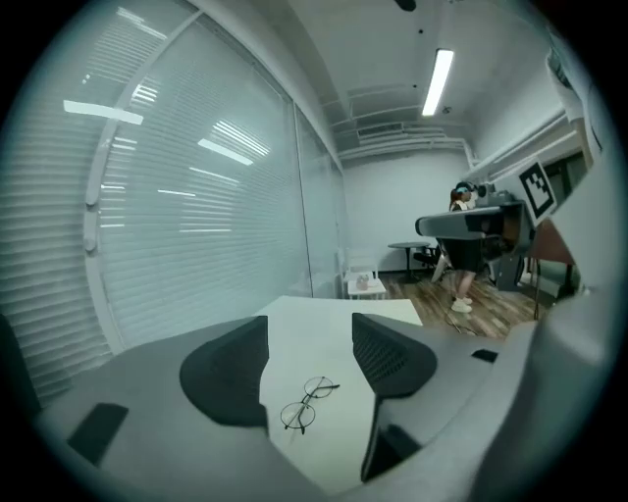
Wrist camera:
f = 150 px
Operator: Compared with the spot at pixel column 224, row 228, is the spot at pixel column 310, row 175 closer to the camera? (Y/N)
Robot: N
Operator: In this picture, how far from the camera is the spot at pixel column 406, row 276? Measure in metres. A rough figure will do.
Robot: 2.7 m
Operator: How much farther from the viewer is the spot at pixel column 414, row 184 than the spot at pixel column 297, row 130? Measure in metres. A rough figure will do.
Robot: 1.7 m
Operator: Figure out whether the spot at pixel column 229, row 179 or the spot at pixel column 348, row 176 is nearer the camera.
Robot: The spot at pixel column 229, row 179
Operator: Tell me the distance between the spot at pixel column 414, row 184 and the spot at pixel column 297, row 130. Measure in metres. A rough figure will do.
Robot: 3.0 m
